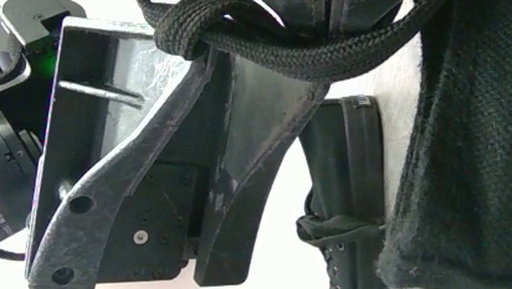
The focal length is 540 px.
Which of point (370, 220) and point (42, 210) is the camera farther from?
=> point (370, 220)
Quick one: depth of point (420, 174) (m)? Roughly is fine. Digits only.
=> 0.07
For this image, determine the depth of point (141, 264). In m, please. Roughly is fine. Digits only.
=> 0.23
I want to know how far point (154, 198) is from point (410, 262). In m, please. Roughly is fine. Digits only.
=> 0.17
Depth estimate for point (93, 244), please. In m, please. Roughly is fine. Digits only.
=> 0.20
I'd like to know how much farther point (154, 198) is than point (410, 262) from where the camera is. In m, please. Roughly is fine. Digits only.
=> 0.15
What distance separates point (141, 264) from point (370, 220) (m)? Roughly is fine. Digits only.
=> 0.25
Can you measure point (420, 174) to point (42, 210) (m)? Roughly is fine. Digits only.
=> 0.16
